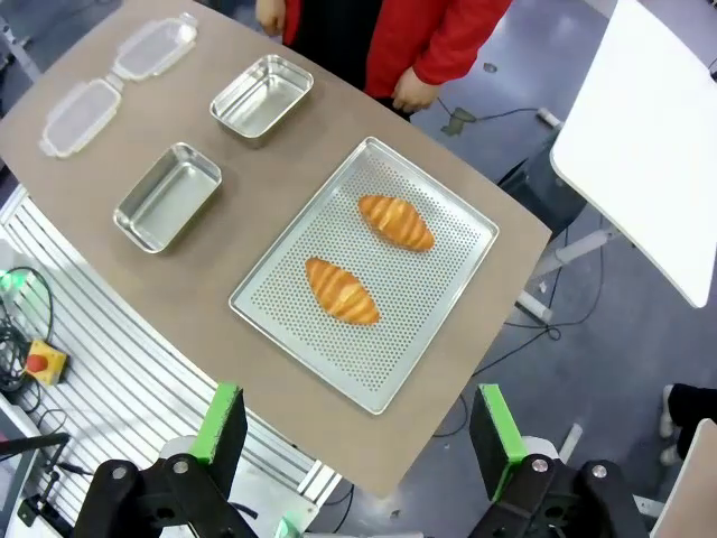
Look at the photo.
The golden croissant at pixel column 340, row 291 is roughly sixty-six millimetres across.
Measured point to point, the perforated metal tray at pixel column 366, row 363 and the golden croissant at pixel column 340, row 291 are one hundred twenty-eight millimetres apart.
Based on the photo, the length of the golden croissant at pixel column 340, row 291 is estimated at one hundred forty-one millimetres.
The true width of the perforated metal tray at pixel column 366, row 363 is three hundred eight millimetres.
